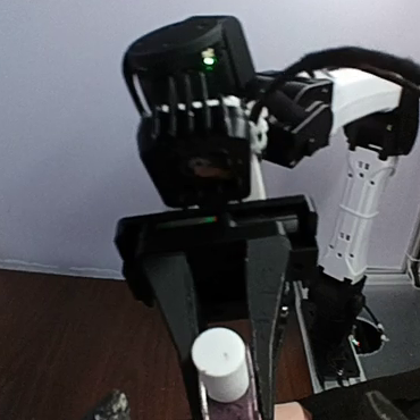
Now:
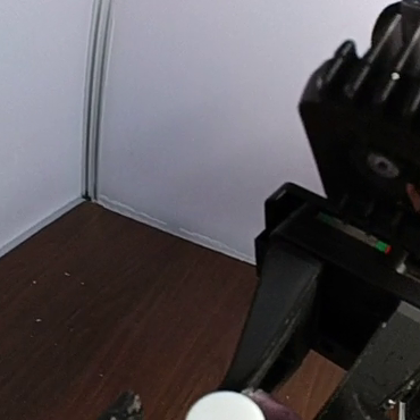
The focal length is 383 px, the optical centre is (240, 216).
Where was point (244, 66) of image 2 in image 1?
[84, 103]
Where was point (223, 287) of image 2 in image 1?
[119, 310]
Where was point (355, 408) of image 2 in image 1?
on the gripper
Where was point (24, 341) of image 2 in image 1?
out of view
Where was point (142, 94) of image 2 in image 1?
[2, 153]
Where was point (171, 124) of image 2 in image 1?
[35, 174]
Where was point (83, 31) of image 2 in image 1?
out of view
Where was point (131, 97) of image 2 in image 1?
out of view
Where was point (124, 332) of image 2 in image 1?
[42, 375]
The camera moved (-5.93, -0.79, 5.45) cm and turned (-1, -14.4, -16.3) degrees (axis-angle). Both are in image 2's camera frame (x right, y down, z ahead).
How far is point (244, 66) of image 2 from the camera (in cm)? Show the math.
Match in image 1: (84, 103)
Lens distortion: too large to triangulate
Depth by eye ≈ 63.9 cm
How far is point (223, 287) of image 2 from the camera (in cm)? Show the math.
Match in image 1: (119, 310)
Lens distortion: too large to triangulate
Depth by eye ≈ 65.9 cm
